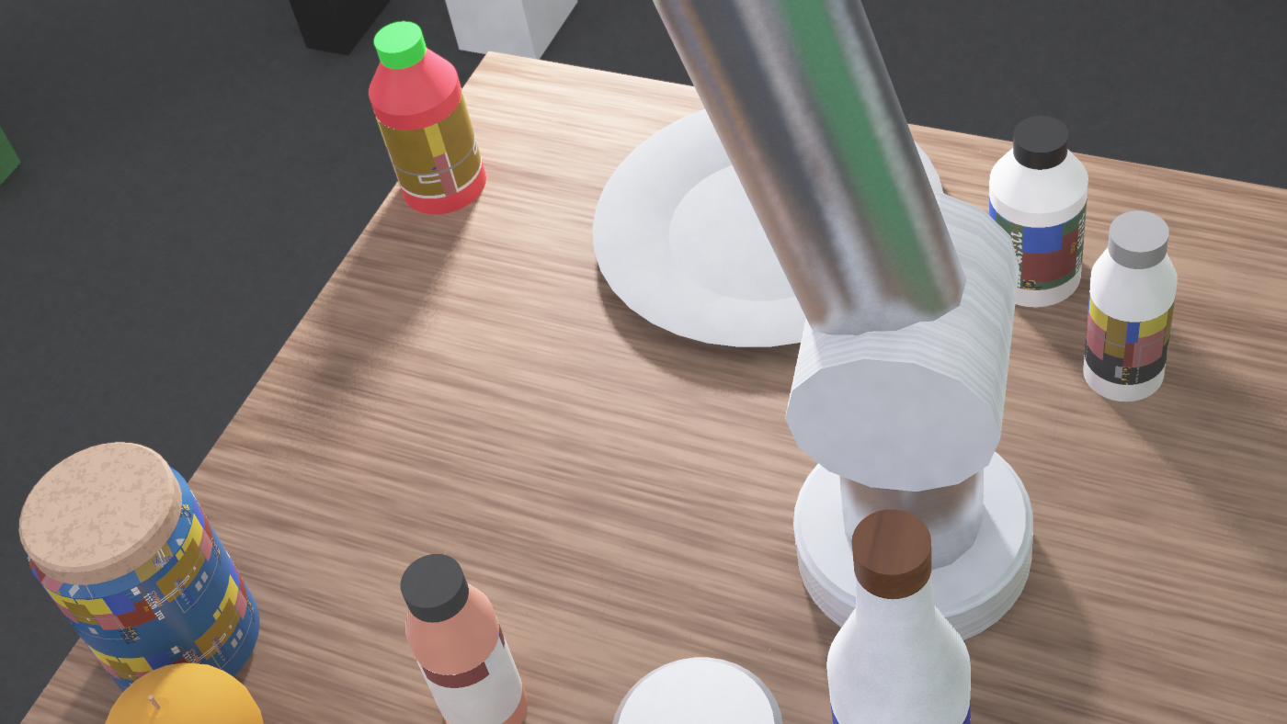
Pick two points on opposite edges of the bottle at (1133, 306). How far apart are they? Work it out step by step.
Physical size: about 4.4 cm
Endpoints: (1088, 302), (1173, 310)
Apparent size = sqrt((1173 - 1088)^2 + (310 - 302)^2) = 85 px
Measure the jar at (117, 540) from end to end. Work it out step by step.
Physical size: about 12.2 cm
Endpoints: (69, 457), (188, 662)
Apparent size = sqrt((188 - 69)^2 + (662 - 457)^2) = 237 px
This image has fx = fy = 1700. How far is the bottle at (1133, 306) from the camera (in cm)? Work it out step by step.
Depth = focal length * physical size / apparent size = 1700 * 4.4 / 85 = 88.0 cm
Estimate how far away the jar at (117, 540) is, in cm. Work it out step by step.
Depth = focal length * physical size / apparent size = 1700 * 12.2 / 237 = 87.5 cm
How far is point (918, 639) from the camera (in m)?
0.676
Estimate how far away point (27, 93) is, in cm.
283.5
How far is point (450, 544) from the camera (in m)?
0.963
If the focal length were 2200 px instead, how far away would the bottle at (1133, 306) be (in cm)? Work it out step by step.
Depth = focal length * physical size / apparent size = 2200 * 4.4 / 85 = 113.9 cm
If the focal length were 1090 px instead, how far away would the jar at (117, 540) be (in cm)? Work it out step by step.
Depth = focal length * physical size / apparent size = 1090 * 12.2 / 237 = 56.1 cm
